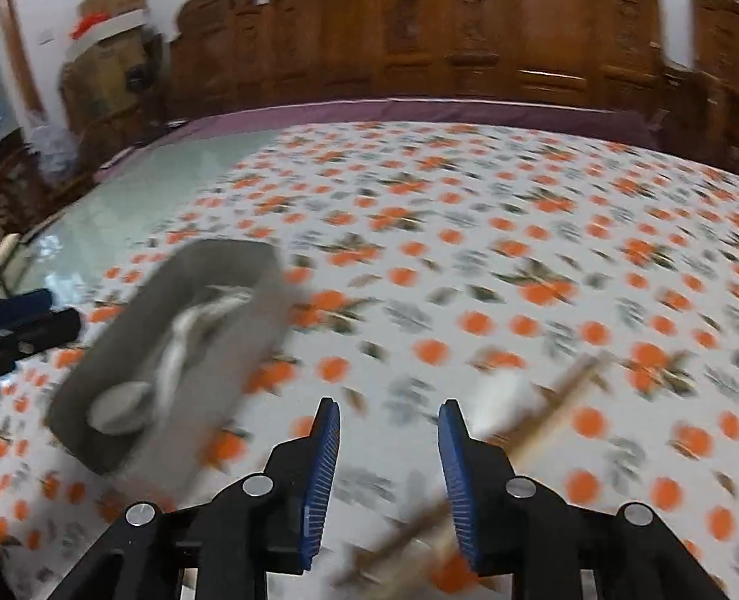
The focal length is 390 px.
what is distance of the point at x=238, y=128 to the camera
127.5 cm

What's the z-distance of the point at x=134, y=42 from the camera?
144.5 cm

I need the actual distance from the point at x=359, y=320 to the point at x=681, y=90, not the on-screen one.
87.3 cm

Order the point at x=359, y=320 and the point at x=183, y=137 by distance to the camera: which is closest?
the point at x=359, y=320

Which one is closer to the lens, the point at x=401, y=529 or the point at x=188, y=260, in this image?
the point at x=401, y=529

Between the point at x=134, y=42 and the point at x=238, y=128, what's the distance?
106.3 cm

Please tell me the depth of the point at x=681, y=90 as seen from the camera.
56.2 cm

